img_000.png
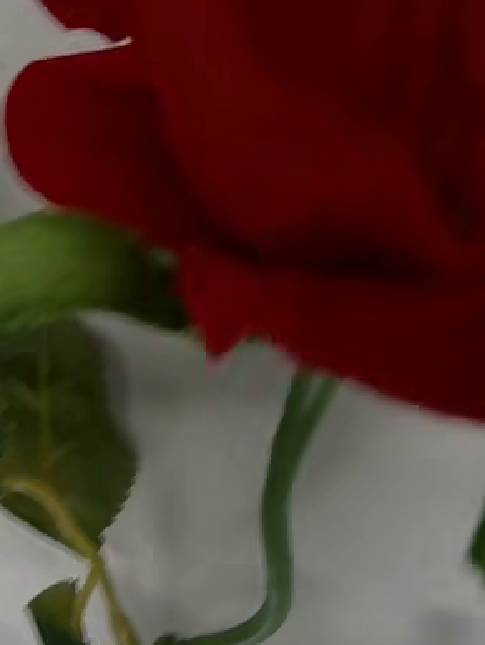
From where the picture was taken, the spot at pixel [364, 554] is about 13 centimetres away.
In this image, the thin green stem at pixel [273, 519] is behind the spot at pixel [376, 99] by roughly 2 centimetres.
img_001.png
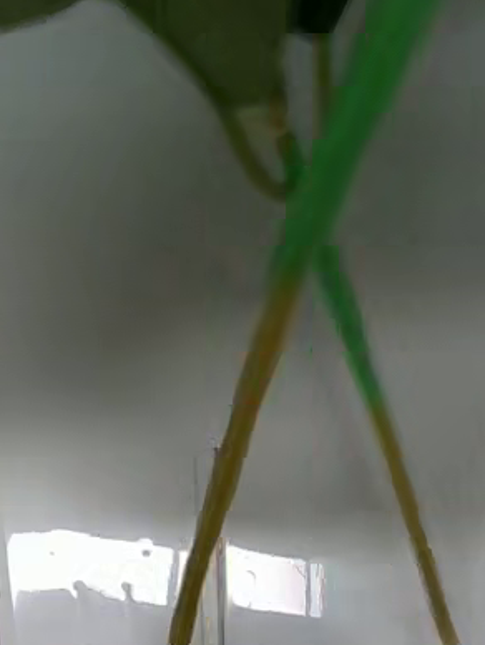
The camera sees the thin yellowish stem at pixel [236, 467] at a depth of 14 centimetres.
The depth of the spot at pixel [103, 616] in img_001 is 15 centimetres.
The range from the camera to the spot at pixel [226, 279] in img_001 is 14 centimetres.
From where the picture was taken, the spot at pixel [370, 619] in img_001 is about 15 centimetres away.
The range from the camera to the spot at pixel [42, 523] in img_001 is 14 centimetres.
